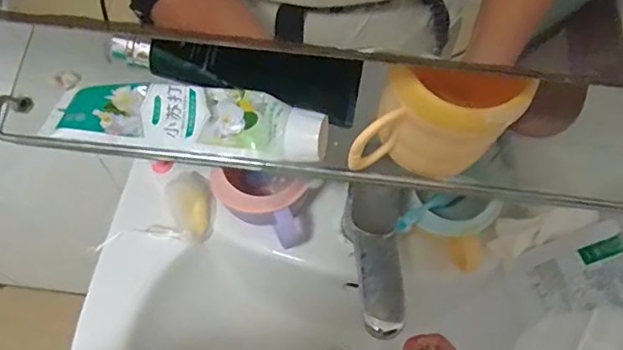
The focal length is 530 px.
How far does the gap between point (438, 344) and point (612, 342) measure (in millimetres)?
222

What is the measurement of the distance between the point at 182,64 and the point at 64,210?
144.0 cm

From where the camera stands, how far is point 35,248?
5.250 feet

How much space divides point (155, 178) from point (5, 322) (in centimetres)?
104.9

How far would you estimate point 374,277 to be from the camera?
450 mm

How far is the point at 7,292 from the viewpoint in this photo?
1.353 meters

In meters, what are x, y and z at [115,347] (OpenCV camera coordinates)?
(-0.183, 0.161, 0.500)

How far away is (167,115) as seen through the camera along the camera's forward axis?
355 millimetres

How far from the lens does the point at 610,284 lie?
0.521m

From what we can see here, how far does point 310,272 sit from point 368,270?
6.74 inches

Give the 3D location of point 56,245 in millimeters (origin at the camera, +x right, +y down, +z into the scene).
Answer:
(-779, 216, 1628)

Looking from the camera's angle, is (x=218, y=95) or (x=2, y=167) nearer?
(x=218, y=95)

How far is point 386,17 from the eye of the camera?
1.945 feet

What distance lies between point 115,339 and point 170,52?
0.971ft

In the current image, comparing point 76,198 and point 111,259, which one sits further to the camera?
point 76,198

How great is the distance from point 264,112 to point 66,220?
148.4 centimetres

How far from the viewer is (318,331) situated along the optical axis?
24.68 inches

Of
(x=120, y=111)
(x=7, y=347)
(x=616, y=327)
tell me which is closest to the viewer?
(x=120, y=111)

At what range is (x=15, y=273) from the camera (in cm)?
158.5

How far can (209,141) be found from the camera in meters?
0.352

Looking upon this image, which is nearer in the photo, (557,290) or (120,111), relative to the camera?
(120,111)

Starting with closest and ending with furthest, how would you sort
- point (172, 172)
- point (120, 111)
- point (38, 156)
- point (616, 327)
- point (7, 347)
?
point (120, 111), point (616, 327), point (172, 172), point (7, 347), point (38, 156)

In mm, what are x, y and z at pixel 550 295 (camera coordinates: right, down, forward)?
(235, 118, 524)
